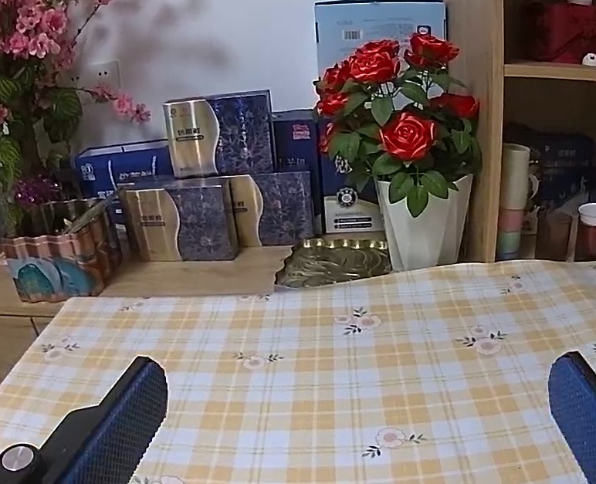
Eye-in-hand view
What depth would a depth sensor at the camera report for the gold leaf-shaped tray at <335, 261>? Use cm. 93.5
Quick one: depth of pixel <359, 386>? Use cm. 55.9
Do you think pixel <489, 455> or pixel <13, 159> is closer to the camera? pixel <489, 455>
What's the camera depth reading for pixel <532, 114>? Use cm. 96.7
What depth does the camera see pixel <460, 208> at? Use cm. 77.1
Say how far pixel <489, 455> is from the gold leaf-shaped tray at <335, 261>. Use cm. 55.4
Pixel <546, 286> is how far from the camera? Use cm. 70.3
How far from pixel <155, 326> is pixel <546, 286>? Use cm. 63.5
